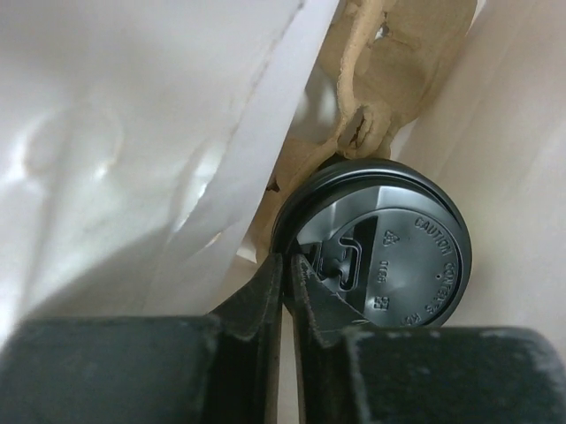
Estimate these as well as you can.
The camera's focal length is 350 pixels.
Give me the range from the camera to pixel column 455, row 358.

~0.032 metres.

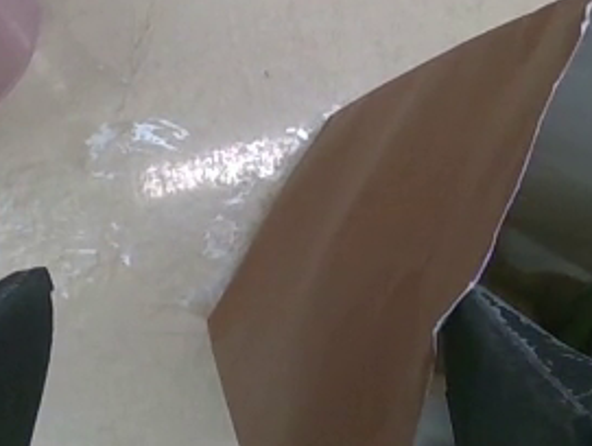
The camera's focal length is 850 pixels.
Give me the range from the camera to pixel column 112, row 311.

~0.382 metres.

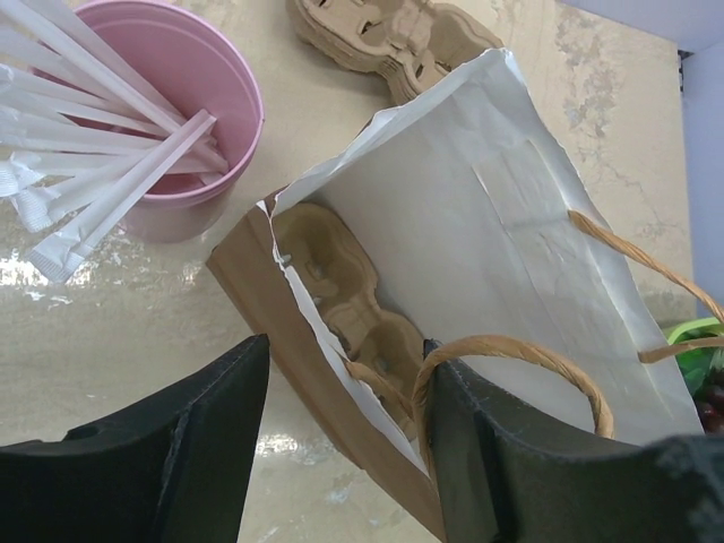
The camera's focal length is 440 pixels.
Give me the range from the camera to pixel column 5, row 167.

~0.170 metres.

